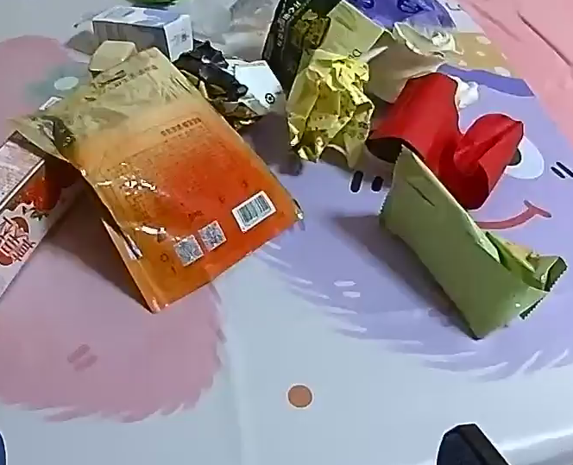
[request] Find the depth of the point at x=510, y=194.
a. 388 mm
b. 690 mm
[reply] a
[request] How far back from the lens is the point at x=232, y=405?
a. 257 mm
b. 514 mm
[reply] a
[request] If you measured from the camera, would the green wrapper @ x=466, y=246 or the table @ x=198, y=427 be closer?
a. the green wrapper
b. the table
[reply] b
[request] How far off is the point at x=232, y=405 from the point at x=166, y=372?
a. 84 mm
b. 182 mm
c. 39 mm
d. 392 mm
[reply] c
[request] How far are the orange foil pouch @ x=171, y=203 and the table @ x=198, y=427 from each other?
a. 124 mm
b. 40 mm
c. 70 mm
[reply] a
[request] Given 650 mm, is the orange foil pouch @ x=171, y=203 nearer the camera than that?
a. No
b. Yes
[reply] b
